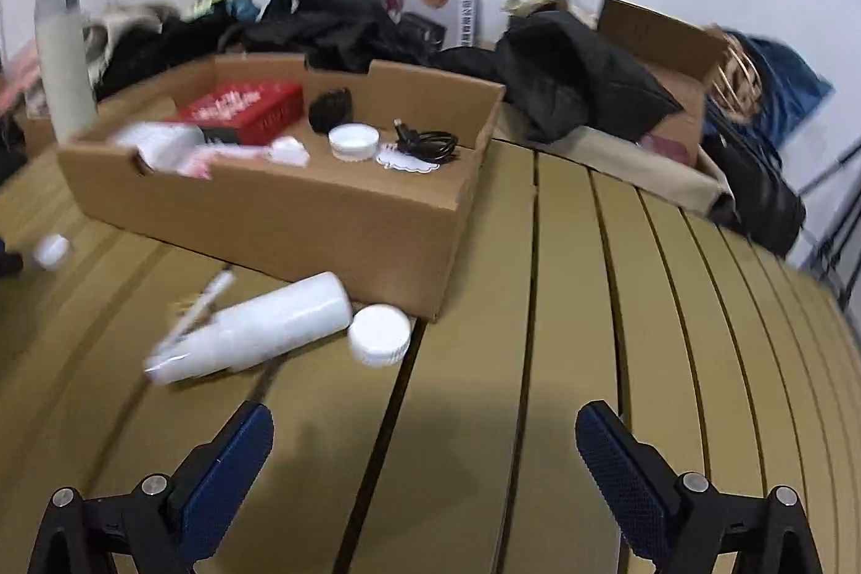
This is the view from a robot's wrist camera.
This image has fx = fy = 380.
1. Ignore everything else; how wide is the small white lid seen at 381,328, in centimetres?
2.9
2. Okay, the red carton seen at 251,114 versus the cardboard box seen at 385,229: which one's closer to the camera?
cardboard box
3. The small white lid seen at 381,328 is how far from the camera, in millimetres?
174
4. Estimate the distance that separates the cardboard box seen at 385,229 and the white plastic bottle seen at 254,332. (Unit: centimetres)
7.0
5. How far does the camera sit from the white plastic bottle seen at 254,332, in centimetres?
14.7
